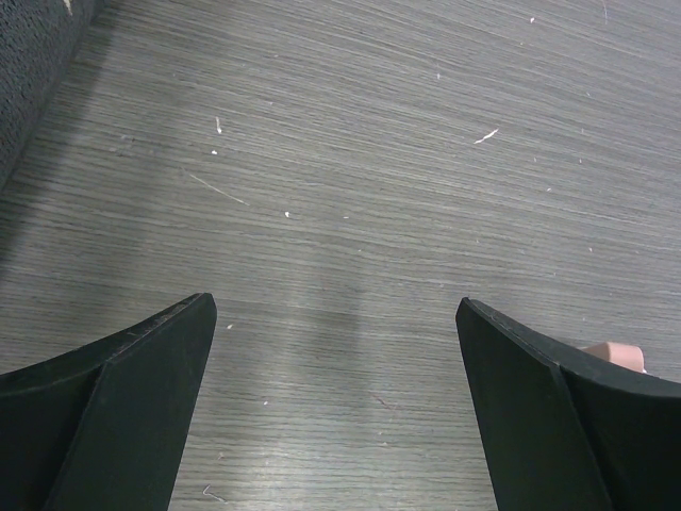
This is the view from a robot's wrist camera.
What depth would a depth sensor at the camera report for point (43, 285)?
About 20.7cm

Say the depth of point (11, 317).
About 20.0cm

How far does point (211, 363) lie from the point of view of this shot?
About 22.1cm

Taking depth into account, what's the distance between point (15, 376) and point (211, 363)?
About 14.8cm

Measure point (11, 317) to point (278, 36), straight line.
About 22.3cm

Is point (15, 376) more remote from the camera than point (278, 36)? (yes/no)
No

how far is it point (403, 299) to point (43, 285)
About 19.6cm

